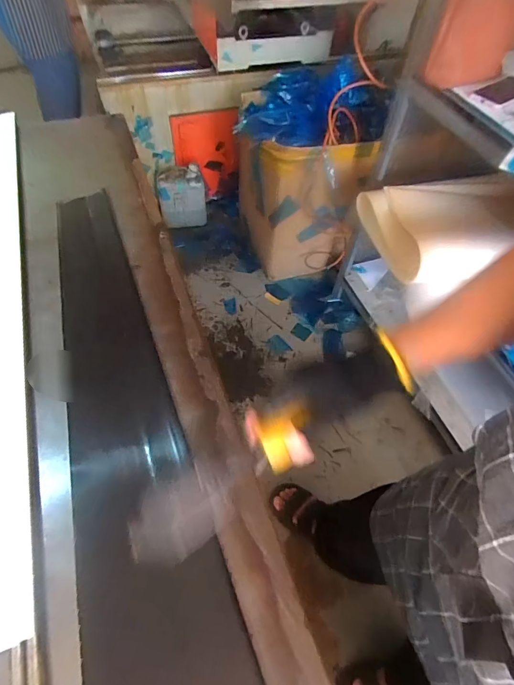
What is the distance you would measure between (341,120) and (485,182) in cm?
46.1

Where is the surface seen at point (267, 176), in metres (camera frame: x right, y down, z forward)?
(0.035, -0.538, 1.215)

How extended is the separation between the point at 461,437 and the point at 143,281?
42.60 inches

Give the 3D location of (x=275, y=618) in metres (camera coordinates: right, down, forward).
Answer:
(0.016, 0.245, 0.332)

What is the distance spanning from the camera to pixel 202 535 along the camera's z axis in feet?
1.162

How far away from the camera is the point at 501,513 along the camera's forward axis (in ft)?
0.694

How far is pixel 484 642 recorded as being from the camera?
0.917ft

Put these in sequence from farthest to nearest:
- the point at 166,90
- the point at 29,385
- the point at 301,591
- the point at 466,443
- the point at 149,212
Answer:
1. the point at 166,90
2. the point at 466,443
3. the point at 301,591
4. the point at 149,212
5. the point at 29,385

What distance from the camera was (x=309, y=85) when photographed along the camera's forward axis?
1144 mm

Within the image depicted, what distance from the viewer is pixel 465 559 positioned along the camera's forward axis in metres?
0.341

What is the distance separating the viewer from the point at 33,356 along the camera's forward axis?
470 millimetres

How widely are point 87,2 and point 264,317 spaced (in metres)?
1.482

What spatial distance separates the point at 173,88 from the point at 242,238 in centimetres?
60.3

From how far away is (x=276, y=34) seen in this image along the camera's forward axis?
1.276 metres

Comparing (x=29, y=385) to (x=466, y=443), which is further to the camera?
(x=466, y=443)

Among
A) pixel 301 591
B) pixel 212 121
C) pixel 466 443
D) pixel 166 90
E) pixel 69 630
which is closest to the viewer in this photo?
pixel 69 630

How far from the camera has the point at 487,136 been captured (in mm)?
751

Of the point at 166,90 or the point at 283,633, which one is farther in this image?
the point at 166,90

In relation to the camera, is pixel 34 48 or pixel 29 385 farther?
pixel 34 48

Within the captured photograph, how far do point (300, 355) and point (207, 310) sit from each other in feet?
1.343

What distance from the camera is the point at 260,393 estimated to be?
1344 mm

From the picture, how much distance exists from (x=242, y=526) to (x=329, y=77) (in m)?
1.272

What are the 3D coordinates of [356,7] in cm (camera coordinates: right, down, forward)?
(27.1, -90.9, 101.7)
